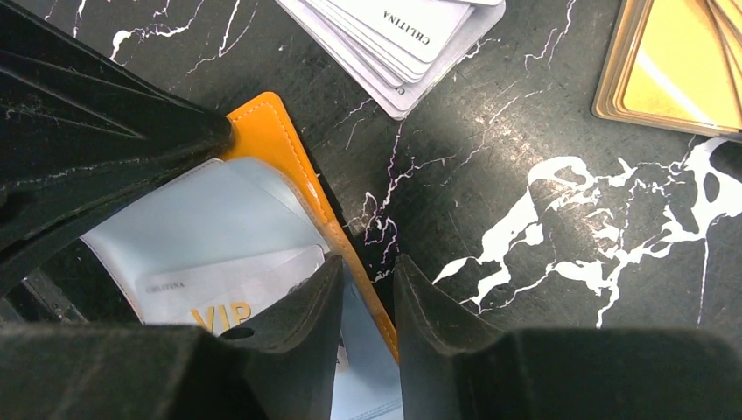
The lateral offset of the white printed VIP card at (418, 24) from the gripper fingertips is two centimetres to the right.
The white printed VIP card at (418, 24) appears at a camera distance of twelve centimetres.
